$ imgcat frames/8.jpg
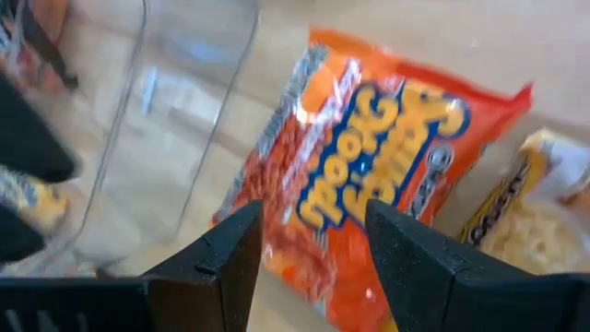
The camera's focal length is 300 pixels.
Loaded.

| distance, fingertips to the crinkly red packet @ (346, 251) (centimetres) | 4.4 |
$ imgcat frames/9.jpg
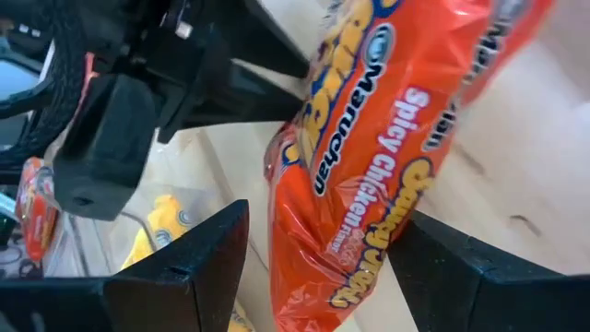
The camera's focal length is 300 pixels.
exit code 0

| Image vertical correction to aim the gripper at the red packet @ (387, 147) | up |
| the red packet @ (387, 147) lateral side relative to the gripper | right |
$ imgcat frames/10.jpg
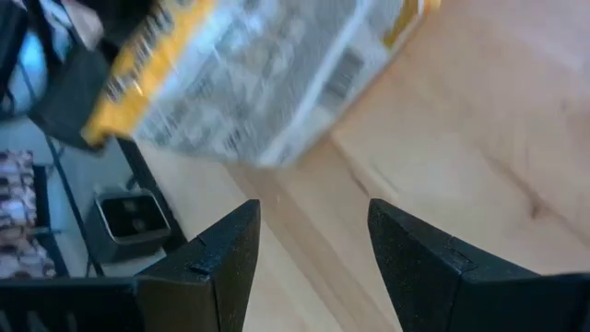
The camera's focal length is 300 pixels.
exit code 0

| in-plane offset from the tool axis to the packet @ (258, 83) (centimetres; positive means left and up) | [+2.3, +4.4] |
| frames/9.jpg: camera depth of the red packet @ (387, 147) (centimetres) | 7.8 |
